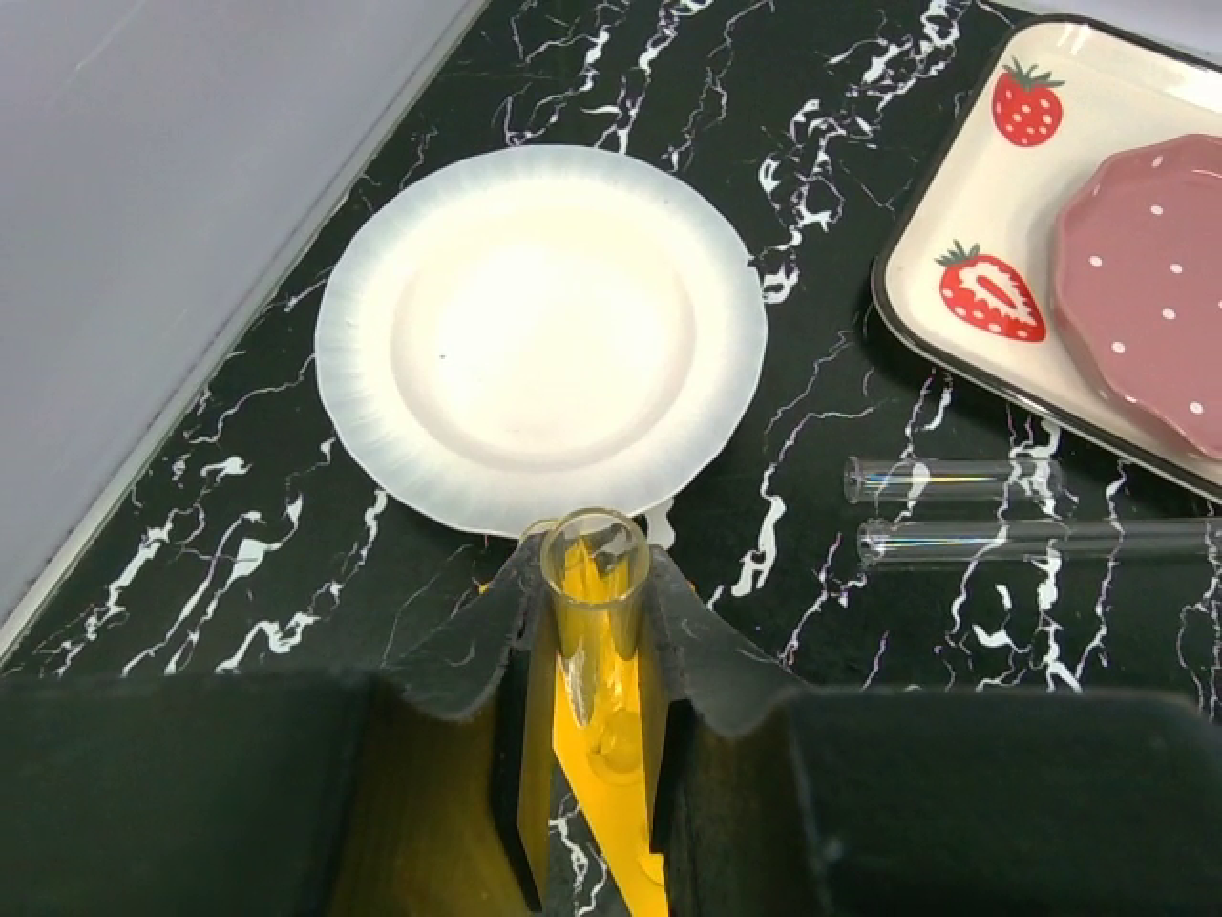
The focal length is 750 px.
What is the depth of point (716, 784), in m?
0.058
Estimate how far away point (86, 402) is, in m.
0.357
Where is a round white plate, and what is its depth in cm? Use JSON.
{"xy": [535, 335], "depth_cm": 37.5}
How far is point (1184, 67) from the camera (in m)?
0.429
